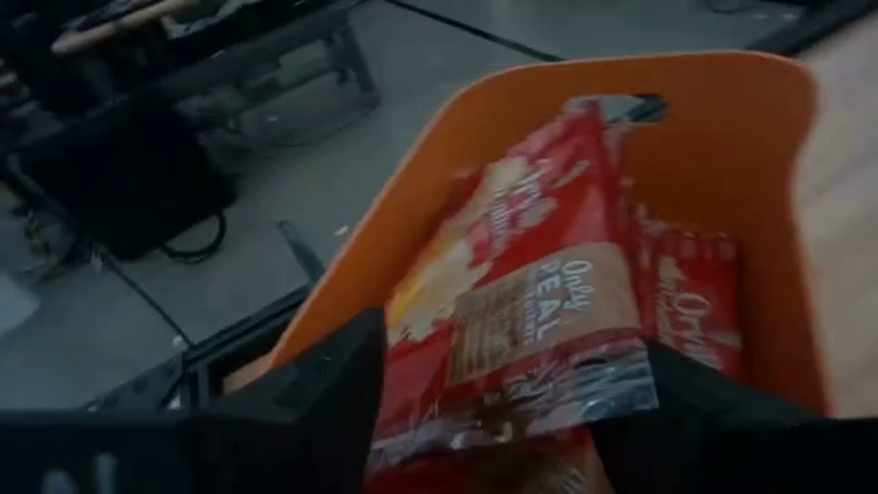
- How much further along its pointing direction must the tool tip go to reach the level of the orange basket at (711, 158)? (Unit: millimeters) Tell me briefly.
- 161 mm ahead.
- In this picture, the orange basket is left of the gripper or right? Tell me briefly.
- right
